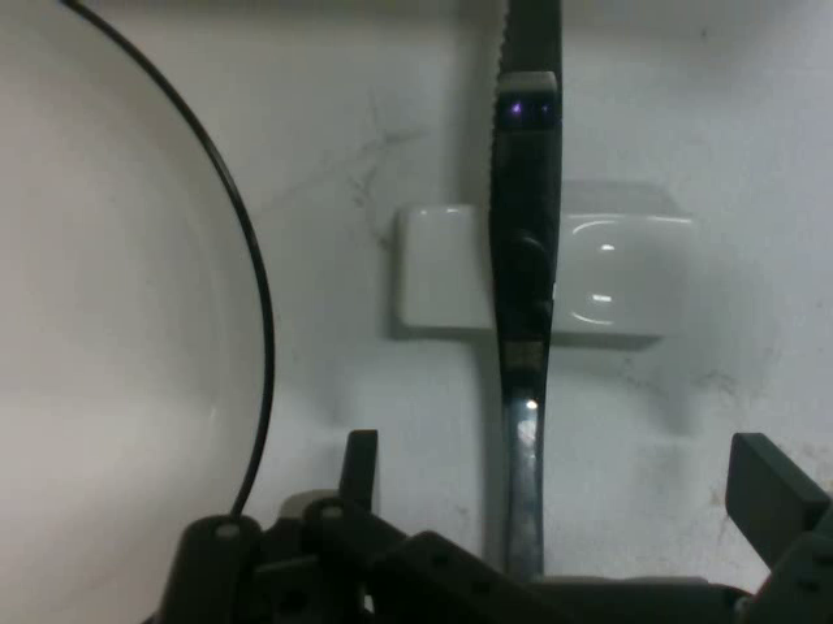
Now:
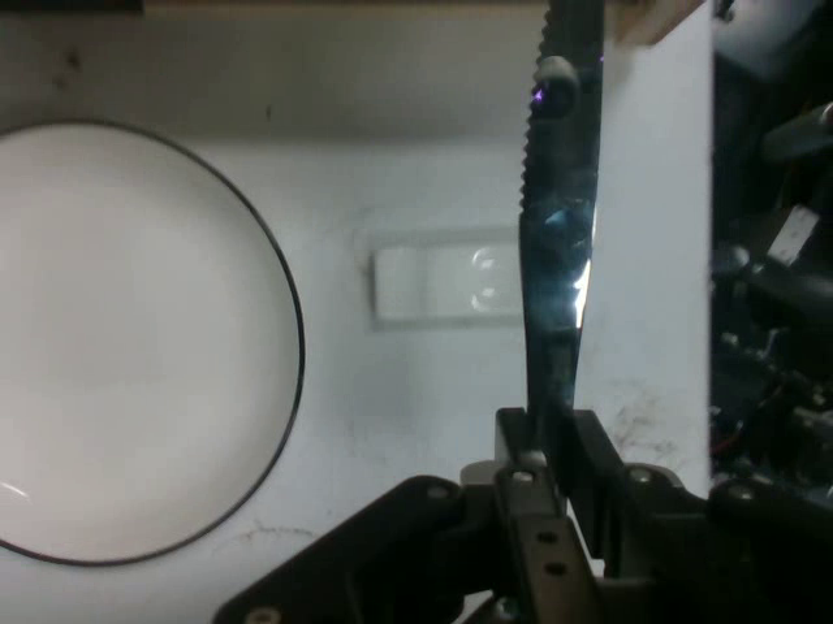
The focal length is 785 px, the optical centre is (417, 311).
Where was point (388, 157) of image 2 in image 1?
[436, 52]
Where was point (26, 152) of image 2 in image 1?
out of view
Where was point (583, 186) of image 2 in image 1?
moved
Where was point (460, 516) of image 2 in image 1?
on the gripper
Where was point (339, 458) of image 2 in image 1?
hidden
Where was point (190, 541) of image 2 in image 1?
out of view
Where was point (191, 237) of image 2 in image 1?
[100, 164]
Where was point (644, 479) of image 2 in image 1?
on the gripper
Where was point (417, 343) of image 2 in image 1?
[460, 362]
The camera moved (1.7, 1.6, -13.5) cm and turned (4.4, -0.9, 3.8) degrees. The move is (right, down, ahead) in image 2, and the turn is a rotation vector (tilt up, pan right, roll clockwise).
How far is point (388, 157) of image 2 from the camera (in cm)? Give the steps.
Match in image 1: (436, 52)
Lens distortion: small
Corrected for the turn = (436, 52) rotated by (-4.4, 0.9, -3.8) degrees = (433, 116)
Parallax in x = 433 - 388 = 45 px
Pixels from centre = 433 - 417 = 16 px
Depth = (focal length · move right - pixels from centre · move ahead) / parallax = (785 · 1.7 - 16 · (-13.5)) / 45 = (1334.5 - (-216)) / 45 = 1550.5 / 45 = 34.5 cm
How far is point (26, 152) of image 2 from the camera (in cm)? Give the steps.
Match in image 1: out of view, so can't triangulate
Depth by eye ≈ 33.8 cm
